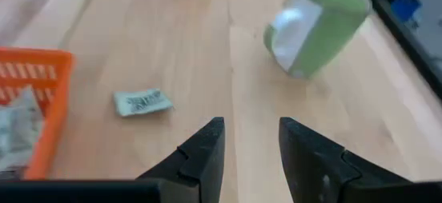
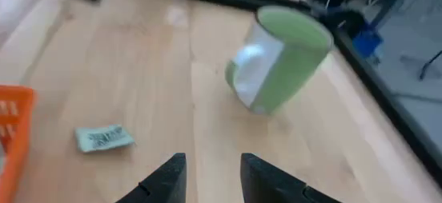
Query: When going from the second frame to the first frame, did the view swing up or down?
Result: down
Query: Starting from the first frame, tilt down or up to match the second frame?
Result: up
